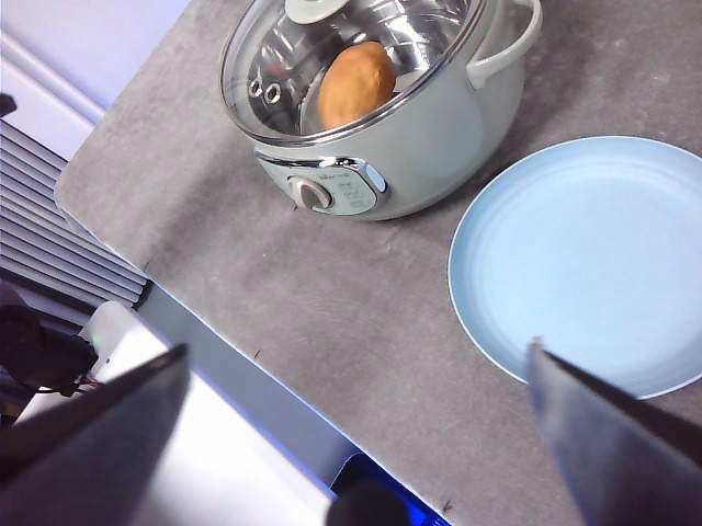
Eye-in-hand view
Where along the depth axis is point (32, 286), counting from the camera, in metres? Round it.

1.45 metres.

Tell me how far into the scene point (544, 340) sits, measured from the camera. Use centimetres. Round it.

36 centimetres.

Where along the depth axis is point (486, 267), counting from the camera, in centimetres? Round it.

40 centimetres.

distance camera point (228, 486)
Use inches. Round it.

18 inches.

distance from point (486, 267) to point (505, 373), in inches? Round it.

3 inches.

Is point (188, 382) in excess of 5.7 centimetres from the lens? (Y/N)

Y.

